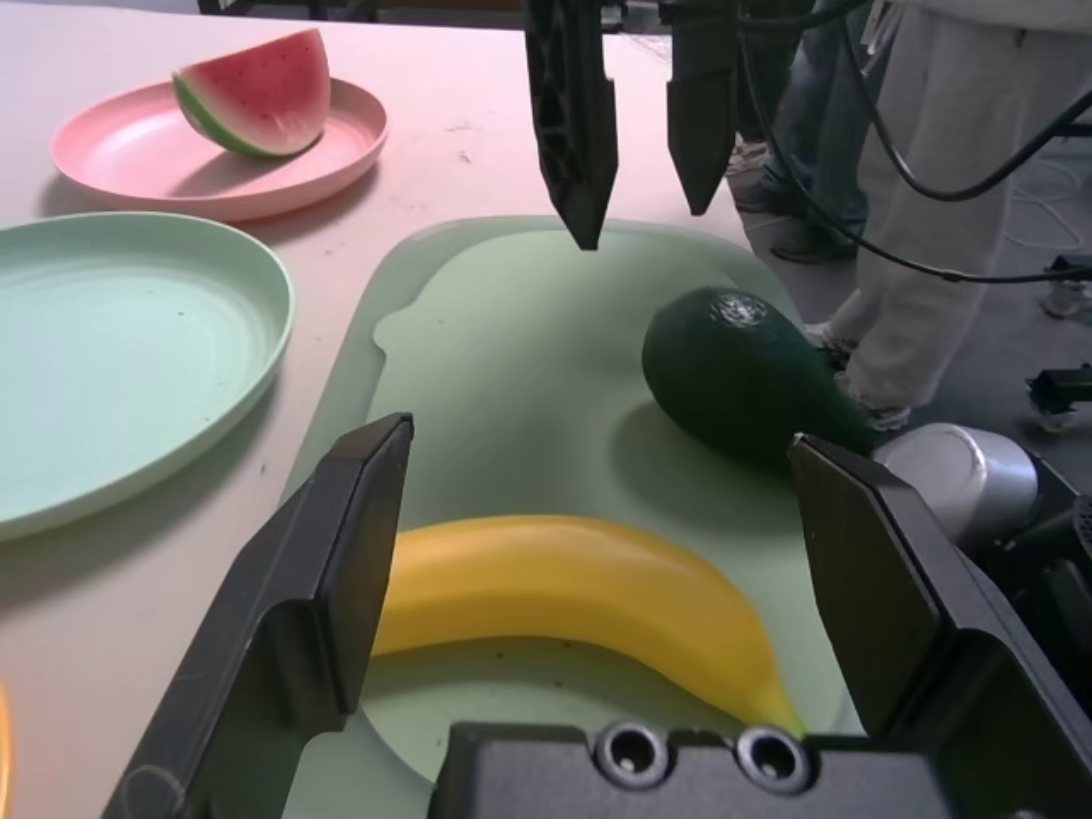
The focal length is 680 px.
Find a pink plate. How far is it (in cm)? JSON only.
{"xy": [130, 149], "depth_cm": 45.9}
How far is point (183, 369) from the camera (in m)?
0.299
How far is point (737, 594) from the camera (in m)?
0.205
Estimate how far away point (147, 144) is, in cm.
46.6
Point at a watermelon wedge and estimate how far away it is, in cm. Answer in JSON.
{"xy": [260, 101], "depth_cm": 42.0}
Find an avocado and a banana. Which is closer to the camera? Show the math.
Avocado: pixel (734, 374), depth ≈ 25.4 cm
Banana: pixel (592, 580), depth ≈ 19.9 cm
Compare the depths: 19.9 < 25.4
Answer: banana
